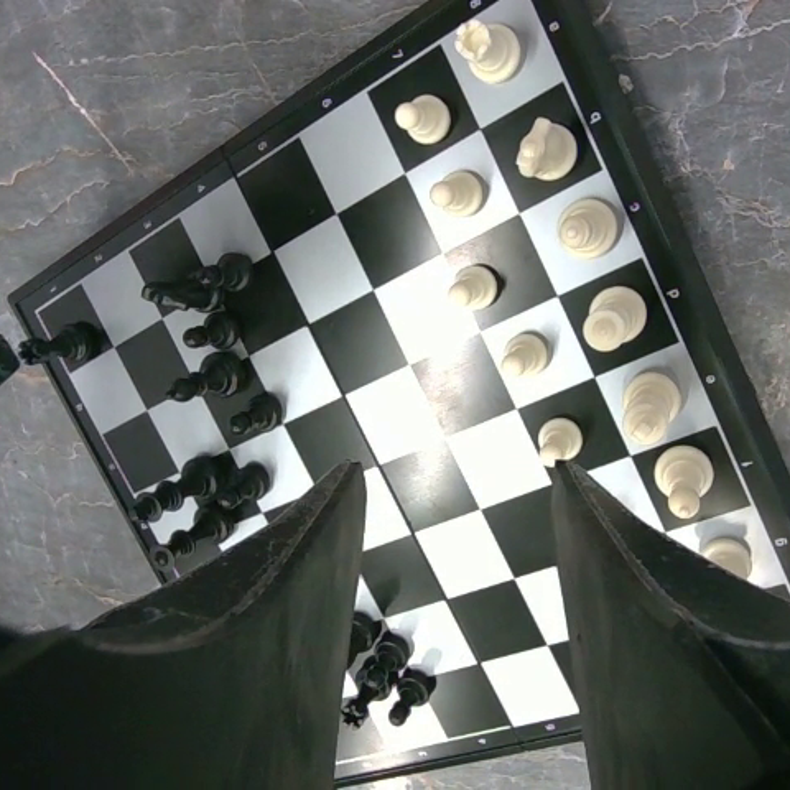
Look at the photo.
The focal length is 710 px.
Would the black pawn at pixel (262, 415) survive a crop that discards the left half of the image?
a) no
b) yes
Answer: a
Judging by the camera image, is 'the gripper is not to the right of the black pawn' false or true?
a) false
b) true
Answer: a
